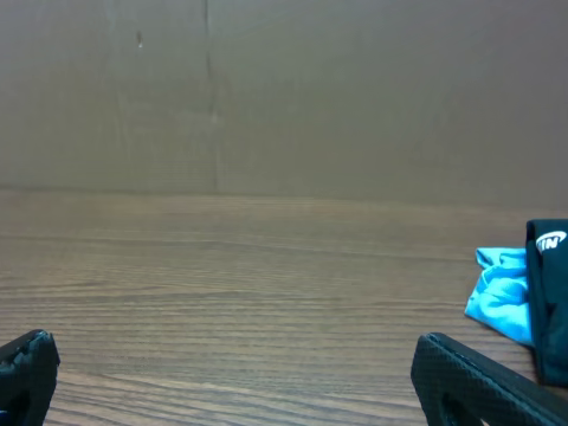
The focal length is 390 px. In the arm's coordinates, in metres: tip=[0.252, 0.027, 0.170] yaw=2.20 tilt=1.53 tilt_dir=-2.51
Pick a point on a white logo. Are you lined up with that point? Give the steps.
White logo: at (549, 240)
Spot straight below the gripper: below the image
Error right in the image ≈ 0.287 m
Error up in the image ≈ 0.236 m
Image right, in the arm's axes = (cos(yaw), sin(yaw)) = (cos(2.20), sin(2.20)) = (-0.589, 0.808)
Image up, in the arm's axes = (-sin(yaw), cos(yaw)) = (-0.808, -0.589)
Move = error right × image right + error up × image up = 0.287 × (-0.589, 0.808) + 0.236 × (-0.808, -0.589) = (-0.360, 0.093) m
New position = tip + move = (0.252, 0.027) + (-0.360, 0.093) = (-0.108, 0.120) m
Length of the move = √((-0.360)² + 0.093²) = 0.372 m
Lined up (within 0.02 m)? 0.372 ≥ 0.02, so no
